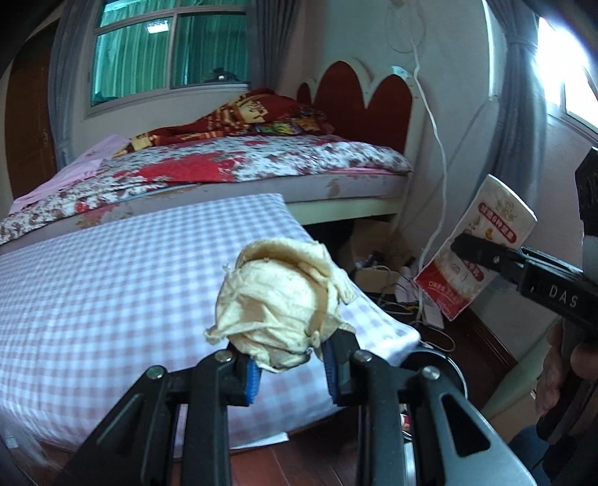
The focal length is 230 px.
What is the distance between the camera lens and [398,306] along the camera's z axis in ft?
2.87

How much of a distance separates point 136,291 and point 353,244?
0.98 m

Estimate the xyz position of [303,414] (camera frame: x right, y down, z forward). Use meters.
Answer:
(0.014, 0.193, 0.229)

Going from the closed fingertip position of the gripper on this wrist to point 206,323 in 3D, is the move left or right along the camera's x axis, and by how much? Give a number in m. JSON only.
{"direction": "left", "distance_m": 0.111}

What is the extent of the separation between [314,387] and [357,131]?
1.36 metres

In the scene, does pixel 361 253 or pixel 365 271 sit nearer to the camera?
pixel 365 271

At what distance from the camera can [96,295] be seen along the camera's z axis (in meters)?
0.28

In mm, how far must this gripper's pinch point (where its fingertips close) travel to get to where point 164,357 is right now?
199

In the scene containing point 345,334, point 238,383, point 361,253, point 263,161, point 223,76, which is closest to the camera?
point 238,383

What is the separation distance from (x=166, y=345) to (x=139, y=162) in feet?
2.69

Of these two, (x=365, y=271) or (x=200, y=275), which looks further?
(x=365, y=271)

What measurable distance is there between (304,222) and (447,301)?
75.0 centimetres

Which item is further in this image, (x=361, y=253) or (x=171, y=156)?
(x=361, y=253)

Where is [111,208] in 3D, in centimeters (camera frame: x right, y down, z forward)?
(-54.6, -14.0, 52.4)

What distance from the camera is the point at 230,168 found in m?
0.65

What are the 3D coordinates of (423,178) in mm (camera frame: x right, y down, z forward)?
(627, -365, 915)

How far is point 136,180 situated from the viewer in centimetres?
53.9

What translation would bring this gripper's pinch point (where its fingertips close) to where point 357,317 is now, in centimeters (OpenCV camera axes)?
(8.8, 4.9, 15.8)

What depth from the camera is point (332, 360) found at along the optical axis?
78 millimetres

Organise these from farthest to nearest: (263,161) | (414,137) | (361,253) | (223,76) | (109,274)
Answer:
1. (223,76)
2. (361,253)
3. (414,137)
4. (263,161)
5. (109,274)

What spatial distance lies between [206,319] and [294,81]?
222.6 centimetres

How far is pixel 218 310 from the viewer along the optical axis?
0.09 metres

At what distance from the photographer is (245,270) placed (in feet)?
0.32

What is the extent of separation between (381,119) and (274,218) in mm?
943

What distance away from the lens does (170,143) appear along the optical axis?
3.713ft

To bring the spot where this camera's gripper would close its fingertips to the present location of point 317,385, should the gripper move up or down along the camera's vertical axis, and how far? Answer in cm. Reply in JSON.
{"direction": "down", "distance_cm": 10.7}

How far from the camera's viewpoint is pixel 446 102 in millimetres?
659
